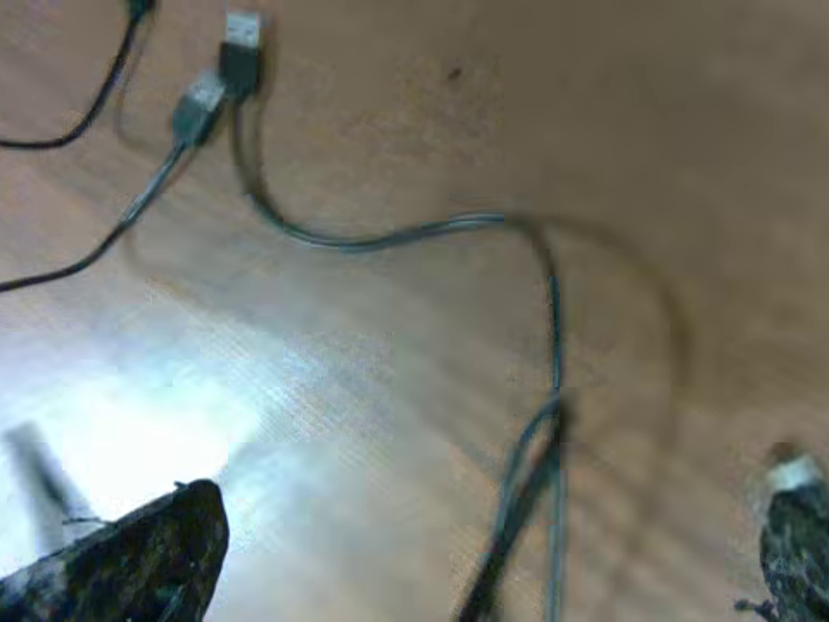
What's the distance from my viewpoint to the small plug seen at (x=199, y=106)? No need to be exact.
23 cm
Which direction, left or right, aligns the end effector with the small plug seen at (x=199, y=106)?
left
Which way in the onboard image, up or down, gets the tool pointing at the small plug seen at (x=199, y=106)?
up
